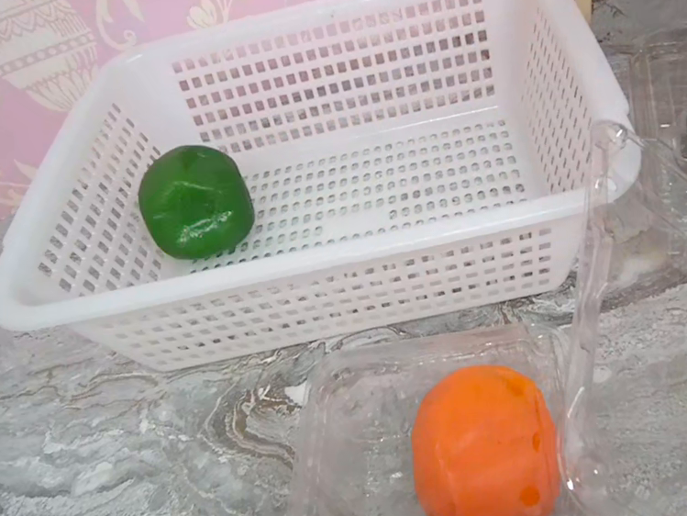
- Could you estimate how far the spot at pixel [78, 463] is from the camera in inches?
- 16.1in.
- How far apart are the spot at pixel [485, 171] and the spot at pixel [615, 261] in real space, point to point in inches?
- 4.9in.
- Assess if the spot at pixel [599, 90] is at a larger distance from the camera than the spot at pixel [615, 261]. Return a boolean.
- False
